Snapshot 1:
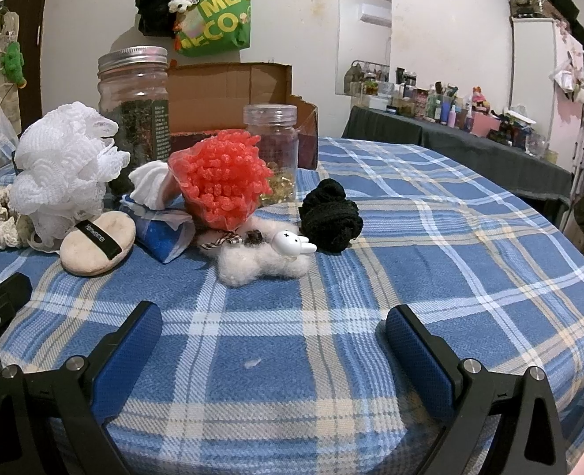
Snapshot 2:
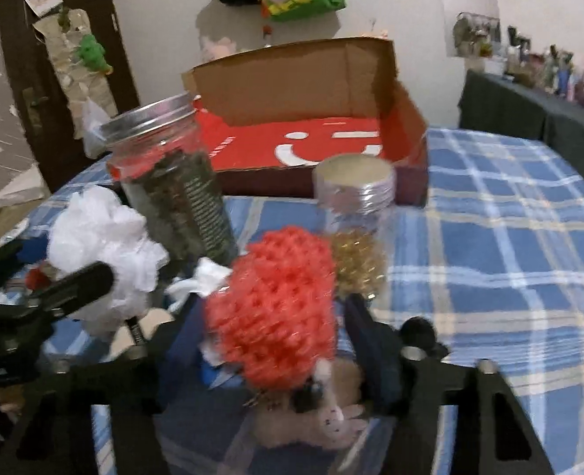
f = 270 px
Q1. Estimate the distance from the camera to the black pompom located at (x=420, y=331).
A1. The depth is 10.3 cm.

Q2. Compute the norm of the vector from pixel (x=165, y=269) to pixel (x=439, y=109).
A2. Straight line: 132.1 cm.

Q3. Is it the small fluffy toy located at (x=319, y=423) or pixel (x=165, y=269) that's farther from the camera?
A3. Pixel (x=165, y=269) is further.

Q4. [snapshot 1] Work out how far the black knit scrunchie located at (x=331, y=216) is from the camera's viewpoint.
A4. It's about 15.2 cm away.

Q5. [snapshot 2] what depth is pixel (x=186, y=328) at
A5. Around 8.9 cm.

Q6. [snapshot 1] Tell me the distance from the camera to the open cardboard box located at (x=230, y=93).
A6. It's about 46.7 cm away.

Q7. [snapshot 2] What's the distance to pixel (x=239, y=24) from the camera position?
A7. 99.2 cm.

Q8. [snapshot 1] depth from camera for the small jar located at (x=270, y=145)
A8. Depth: 18.9 cm.

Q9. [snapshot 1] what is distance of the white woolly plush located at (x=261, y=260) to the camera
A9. Roughly 13.1 cm from the viewpoint.

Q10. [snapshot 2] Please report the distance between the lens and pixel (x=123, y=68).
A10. It's 119.4 cm away.

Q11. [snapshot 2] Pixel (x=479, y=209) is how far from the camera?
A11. 20.4 cm.

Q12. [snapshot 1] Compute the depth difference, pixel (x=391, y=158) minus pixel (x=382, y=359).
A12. Pixel (x=391, y=158) is farther by 30.5 cm.

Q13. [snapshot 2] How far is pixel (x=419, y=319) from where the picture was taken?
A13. About 10.7 cm from the camera.

